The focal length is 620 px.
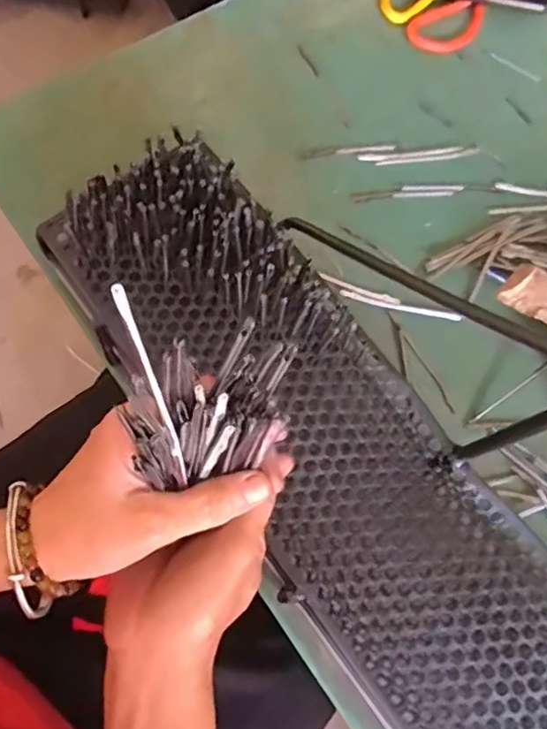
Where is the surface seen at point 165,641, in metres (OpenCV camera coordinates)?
(-0.051, 0.130, 0.287)

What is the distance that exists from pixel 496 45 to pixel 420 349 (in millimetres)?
354

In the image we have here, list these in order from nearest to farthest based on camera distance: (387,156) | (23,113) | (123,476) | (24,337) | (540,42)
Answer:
(123,476) < (23,113) < (387,156) < (540,42) < (24,337)

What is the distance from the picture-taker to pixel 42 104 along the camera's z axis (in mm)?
537

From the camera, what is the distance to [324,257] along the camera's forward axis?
21.14 inches

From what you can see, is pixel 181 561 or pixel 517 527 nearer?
pixel 181 561

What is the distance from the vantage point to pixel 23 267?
1141 millimetres

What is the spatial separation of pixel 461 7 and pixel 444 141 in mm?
164

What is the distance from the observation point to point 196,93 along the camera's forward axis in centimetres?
58.8

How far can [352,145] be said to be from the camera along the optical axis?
1.909 feet

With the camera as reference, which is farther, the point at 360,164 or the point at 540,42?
the point at 540,42

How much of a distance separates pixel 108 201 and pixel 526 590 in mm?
364

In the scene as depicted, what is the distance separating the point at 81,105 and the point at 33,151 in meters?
0.06

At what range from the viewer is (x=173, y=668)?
0.28 metres

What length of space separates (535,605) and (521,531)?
0.146 ft

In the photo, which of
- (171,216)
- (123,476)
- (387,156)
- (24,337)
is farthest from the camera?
(24,337)

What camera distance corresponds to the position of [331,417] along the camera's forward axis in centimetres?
41.0

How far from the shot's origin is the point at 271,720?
0.48 m

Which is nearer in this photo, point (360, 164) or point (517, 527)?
point (517, 527)

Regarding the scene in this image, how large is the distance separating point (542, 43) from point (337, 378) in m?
0.47

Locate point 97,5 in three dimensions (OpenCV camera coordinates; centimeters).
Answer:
(-39.7, -80.8, 138.4)

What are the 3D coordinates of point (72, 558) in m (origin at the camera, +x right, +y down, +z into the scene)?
(-0.090, 0.086, 0.269)

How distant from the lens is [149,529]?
26.9 cm
